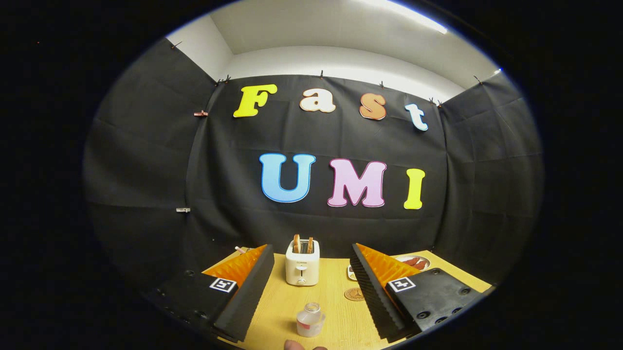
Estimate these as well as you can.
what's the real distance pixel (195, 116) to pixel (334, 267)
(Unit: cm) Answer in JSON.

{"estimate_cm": 132.3}

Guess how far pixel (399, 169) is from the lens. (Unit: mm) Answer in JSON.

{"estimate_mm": 912}

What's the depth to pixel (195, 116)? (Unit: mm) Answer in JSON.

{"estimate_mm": 759}

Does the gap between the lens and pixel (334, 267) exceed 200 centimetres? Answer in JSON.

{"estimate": false}

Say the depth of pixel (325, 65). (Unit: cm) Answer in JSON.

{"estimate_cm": 103.5}

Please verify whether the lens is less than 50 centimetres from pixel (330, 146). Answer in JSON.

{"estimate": false}

